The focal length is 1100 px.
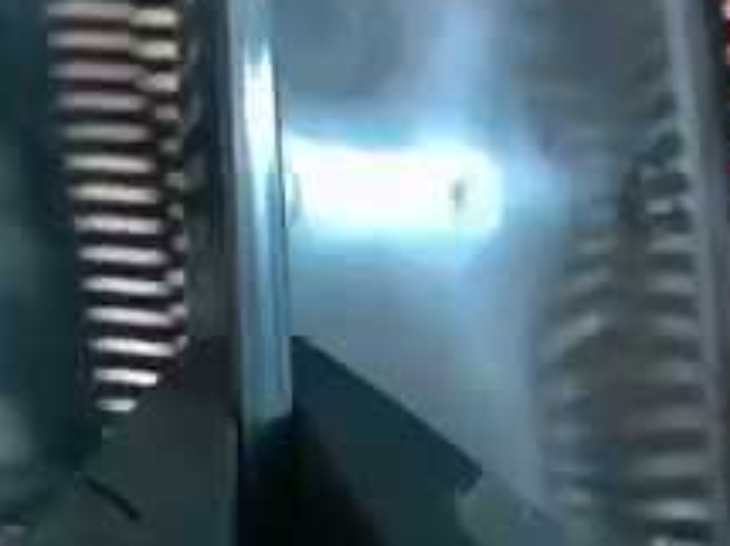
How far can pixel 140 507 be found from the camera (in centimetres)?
7.0

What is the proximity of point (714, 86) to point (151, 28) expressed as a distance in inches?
4.42

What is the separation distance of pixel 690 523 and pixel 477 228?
5.7 cm

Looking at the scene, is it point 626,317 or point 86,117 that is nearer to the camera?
point 626,317

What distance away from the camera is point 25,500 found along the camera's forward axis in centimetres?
22.2

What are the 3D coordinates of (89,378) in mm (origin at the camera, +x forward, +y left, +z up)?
(236, 60, -23)

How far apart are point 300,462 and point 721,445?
0.403 feet

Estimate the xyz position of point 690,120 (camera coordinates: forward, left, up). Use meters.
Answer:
(0.197, -0.053, 0.026)

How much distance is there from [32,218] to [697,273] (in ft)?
0.444

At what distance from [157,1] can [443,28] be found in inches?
3.18

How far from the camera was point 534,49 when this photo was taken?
18.8 cm

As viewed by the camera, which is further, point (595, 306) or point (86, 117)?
point (86, 117)

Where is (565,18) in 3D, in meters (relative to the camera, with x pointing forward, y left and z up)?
(0.191, -0.032, 0.043)

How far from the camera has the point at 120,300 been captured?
23.6cm

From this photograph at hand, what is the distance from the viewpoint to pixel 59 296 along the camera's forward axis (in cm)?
24.0

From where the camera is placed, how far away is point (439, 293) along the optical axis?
176 mm

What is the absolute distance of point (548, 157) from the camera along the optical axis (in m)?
0.187

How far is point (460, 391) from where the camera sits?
175mm

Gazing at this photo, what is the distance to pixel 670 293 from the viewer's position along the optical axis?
192mm

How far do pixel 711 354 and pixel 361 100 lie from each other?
71 millimetres
